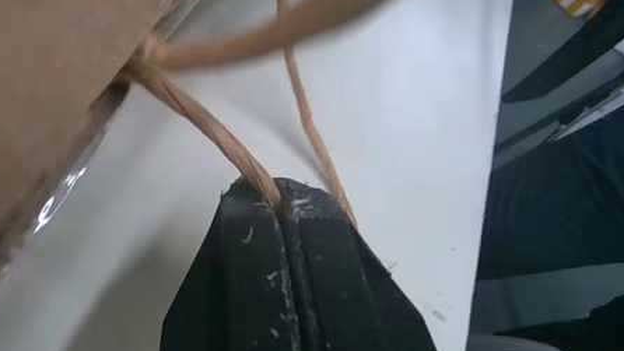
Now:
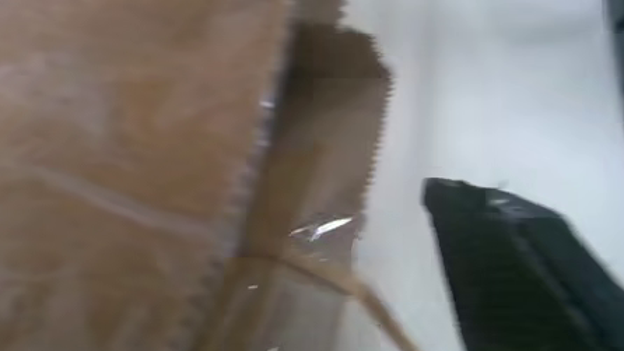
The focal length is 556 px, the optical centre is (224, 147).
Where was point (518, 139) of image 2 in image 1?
[418, 0]
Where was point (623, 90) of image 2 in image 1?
[506, 7]
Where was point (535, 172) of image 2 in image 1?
[424, 24]
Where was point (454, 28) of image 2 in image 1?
out of view
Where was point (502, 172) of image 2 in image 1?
[400, 13]
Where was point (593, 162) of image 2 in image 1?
[470, 37]
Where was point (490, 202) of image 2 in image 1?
on the gripper
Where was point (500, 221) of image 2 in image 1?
on the gripper
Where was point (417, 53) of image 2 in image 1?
out of view
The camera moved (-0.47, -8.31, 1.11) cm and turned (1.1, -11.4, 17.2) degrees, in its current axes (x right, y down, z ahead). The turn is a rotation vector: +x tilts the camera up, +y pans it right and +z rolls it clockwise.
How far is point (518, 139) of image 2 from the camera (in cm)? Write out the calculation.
Match in image 1: (418, 0)
Lens distortion: small
With the camera's turn undone = (418, 0) rotated by (-1.1, 11.4, -17.2) degrees = (492, -73)
Disparity in y = -73 − 139 = -212 px
Pixels from centre = -73 − 147 = -220 px
Depth = (focal length × move down − pixels from centre × move ahead) / disparity = (556 × (-8.31) − (-220) × 1.11) / (-212) = (-4620.36 − (-244.2)) / (-212) = -4376.16 / (-212) = 20.6 cm
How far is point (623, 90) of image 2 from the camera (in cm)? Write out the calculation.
Match in image 1: (506, 7)
Lens distortion: too large to triangulate
Depth by eye ≈ 22.3 cm
